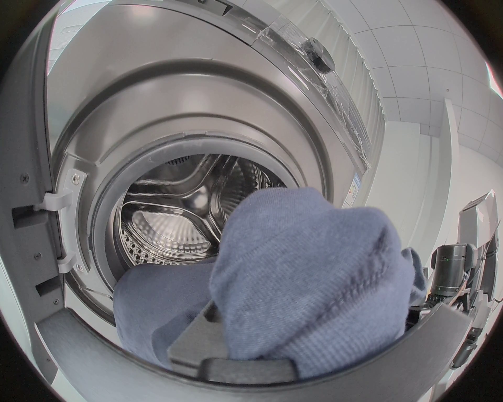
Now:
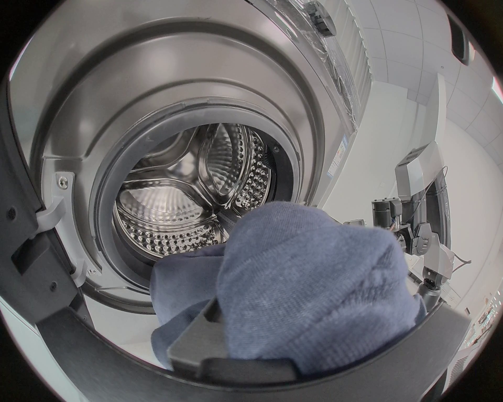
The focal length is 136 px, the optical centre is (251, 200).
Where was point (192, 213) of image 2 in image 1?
[199, 247]
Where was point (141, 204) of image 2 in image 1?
[152, 228]
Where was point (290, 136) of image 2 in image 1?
[292, 172]
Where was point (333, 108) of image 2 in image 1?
[341, 145]
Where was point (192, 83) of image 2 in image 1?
[195, 117]
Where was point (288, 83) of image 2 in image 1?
[289, 119]
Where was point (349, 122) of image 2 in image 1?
[359, 160]
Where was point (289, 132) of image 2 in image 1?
[291, 168]
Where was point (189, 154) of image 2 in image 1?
[204, 188]
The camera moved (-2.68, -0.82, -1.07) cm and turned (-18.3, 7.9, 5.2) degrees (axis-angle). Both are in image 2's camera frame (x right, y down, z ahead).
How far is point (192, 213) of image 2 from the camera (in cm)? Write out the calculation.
Same point in image 1: (199, 247)
Lens distortion: small
With the camera's turn undone = (199, 247) rotated by (18.3, -7.9, -5.2) degrees = (183, 208)
Parallax in x = 183 - 192 = -9 px, too small to triangulate
Depth by eye ≈ 49.0 cm
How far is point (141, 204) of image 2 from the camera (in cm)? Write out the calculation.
Same point in image 1: (152, 228)
Lens distortion: too large to triangulate
Depth by eye ≈ 35.5 cm
